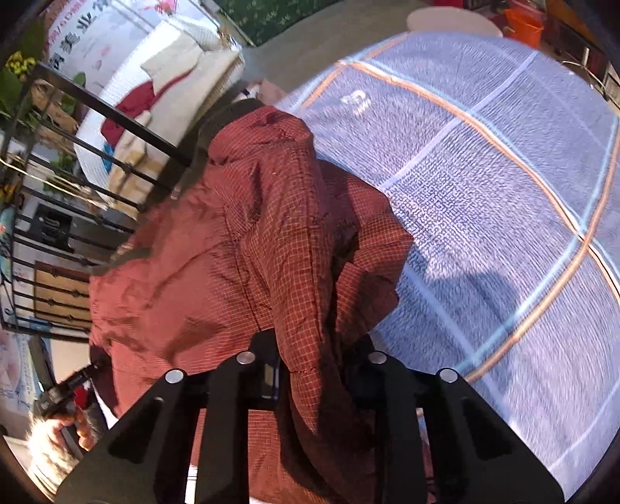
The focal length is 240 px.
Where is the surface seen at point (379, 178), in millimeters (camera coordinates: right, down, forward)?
(67, -71, 217)

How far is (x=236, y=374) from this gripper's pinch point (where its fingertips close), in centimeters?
6.5

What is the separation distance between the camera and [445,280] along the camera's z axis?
0.175m

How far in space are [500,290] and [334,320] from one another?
6.35 inches

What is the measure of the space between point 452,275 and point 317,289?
5.69 inches

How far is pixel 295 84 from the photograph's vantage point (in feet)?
3.499

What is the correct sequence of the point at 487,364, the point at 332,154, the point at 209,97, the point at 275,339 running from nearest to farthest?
the point at 275,339, the point at 487,364, the point at 332,154, the point at 209,97

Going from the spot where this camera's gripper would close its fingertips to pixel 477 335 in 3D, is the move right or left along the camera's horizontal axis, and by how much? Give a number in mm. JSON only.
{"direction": "right", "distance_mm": 136}

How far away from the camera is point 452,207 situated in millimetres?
182

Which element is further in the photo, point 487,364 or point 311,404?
point 487,364

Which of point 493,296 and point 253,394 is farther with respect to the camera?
point 493,296

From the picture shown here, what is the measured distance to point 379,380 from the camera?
0.230 ft

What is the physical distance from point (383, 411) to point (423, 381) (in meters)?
0.023

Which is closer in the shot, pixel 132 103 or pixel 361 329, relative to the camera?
pixel 361 329

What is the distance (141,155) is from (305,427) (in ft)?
4.262

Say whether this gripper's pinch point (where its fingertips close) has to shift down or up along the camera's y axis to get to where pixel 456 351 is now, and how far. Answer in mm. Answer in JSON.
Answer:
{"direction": "down", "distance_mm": 45}

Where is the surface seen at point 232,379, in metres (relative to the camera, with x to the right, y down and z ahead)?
(-0.025, 0.041, 0.067)

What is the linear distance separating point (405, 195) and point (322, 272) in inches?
6.01

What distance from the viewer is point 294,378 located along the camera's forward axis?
2.92 inches

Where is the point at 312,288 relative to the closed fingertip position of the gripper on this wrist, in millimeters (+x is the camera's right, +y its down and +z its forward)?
(0, -23, -42)

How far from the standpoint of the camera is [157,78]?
94.9cm

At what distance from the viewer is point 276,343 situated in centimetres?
8.7

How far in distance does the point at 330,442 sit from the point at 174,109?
133.3cm

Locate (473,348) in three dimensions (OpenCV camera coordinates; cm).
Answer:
(13.3, 7.8, 14.9)

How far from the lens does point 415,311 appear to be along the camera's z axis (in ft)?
0.591

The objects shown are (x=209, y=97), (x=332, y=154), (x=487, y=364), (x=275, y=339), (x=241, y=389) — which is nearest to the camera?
(x=241, y=389)

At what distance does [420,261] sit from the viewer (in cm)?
18.8
